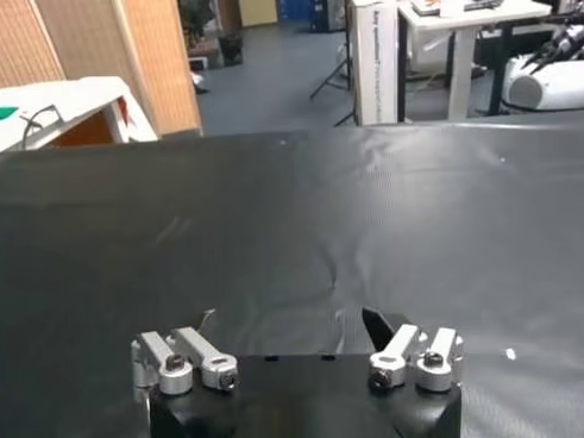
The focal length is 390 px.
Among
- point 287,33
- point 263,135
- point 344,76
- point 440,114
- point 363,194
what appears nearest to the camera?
point 363,194

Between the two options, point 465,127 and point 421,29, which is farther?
point 421,29

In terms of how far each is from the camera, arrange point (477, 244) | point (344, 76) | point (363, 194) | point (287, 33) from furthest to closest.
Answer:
point (287, 33)
point (344, 76)
point (363, 194)
point (477, 244)

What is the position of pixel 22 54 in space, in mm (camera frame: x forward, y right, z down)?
(2103, -1508, -919)

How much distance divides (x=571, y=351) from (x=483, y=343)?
0.050 metres

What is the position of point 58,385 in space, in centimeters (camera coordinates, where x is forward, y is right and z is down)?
(27.3, -17.1, 12.1)

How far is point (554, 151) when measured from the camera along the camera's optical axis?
1.521 feet

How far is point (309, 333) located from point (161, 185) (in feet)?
1.078

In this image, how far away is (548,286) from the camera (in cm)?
29.9

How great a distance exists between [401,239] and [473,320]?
103 mm

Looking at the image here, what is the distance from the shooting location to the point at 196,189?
49.8 cm

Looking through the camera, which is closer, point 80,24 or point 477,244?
point 477,244

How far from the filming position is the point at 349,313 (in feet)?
0.981

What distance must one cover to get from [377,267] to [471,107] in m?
2.756

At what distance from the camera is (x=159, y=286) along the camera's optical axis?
0.352 metres

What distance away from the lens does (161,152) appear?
61.2cm

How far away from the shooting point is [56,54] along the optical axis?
2.179 meters

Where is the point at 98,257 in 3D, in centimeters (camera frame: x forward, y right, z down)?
(40.0, -20.5, 4.1)

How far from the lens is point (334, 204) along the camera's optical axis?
0.428 meters

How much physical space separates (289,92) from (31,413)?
3583 millimetres

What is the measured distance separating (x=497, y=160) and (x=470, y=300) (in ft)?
0.777

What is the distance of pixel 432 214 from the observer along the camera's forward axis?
39.2 centimetres

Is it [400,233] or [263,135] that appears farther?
[263,135]
